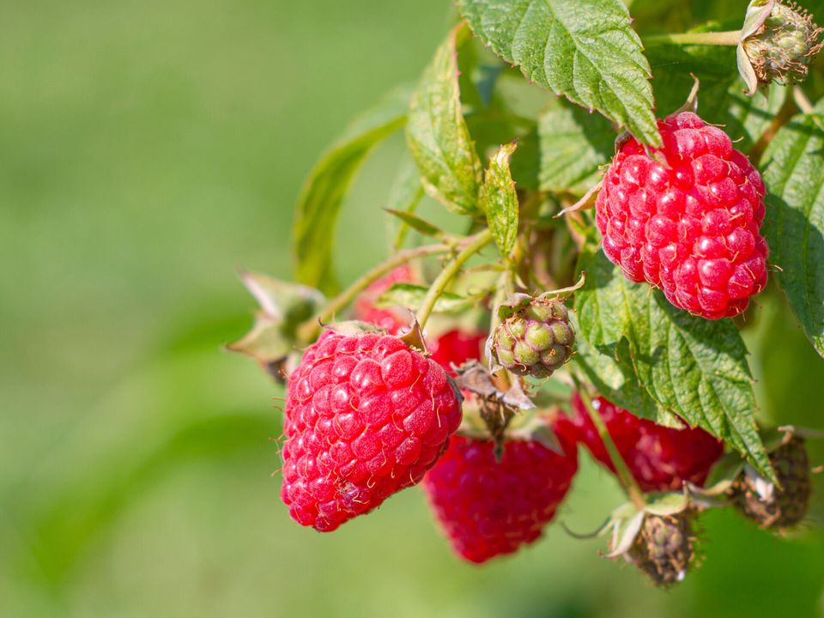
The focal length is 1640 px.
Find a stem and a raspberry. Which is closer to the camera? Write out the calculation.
Stem: pixel (360, 287), depth ~ 20.1 cm
Raspberry: pixel (361, 424), depth ~ 18.0 cm
Compare the depths: 18.0 < 20.1
Closer to the camera: raspberry
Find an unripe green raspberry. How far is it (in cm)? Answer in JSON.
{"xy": [784, 45], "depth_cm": 16.9}
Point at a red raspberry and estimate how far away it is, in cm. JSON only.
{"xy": [686, 217], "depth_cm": 16.9}
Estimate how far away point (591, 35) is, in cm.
17.2
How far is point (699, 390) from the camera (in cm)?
18.1
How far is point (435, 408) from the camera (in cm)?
18.0
